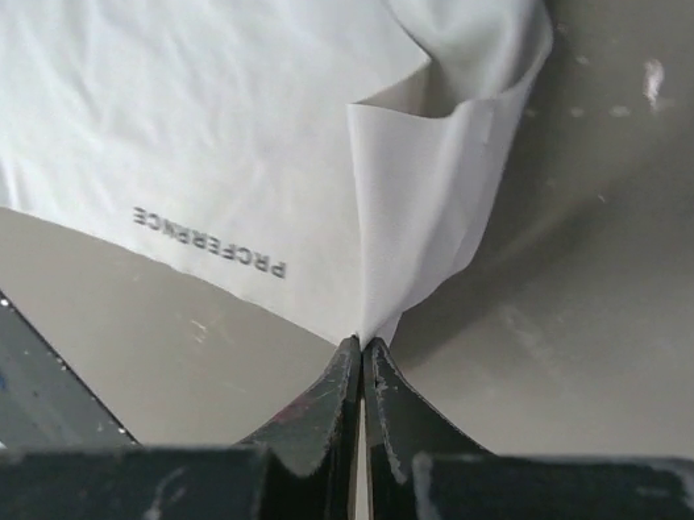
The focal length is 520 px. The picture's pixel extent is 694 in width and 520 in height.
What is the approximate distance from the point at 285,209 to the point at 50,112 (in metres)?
0.13

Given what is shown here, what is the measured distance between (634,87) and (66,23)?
0.22m

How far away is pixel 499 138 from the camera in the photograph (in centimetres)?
15.2

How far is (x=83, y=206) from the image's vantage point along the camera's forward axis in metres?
0.26

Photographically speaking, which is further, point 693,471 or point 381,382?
point 381,382

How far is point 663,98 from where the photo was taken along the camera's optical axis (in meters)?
0.14

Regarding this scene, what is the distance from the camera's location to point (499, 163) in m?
0.16

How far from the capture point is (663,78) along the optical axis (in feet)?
0.45

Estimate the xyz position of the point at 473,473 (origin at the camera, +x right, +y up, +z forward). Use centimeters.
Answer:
(0.8, -1.4, 3.2)

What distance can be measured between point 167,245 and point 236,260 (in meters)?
0.04

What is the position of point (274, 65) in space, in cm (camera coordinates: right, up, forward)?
(-2.6, 6.9, 18.7)

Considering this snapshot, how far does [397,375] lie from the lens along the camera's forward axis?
110mm

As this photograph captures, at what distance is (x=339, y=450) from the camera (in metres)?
0.07

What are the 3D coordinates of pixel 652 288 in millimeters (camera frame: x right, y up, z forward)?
(97, -9, 157)

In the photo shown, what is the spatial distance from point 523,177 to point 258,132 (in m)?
0.10

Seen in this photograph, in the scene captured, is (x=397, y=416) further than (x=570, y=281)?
No

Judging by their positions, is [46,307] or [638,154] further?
[46,307]

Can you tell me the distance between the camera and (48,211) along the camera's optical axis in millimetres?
269

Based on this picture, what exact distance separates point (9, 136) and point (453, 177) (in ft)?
0.74

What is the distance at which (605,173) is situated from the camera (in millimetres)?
152

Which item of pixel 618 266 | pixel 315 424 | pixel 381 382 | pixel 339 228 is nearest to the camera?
pixel 315 424

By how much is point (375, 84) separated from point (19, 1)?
0.17 metres

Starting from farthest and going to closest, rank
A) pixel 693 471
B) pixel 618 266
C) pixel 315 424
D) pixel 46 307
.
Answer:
pixel 46 307, pixel 618 266, pixel 315 424, pixel 693 471
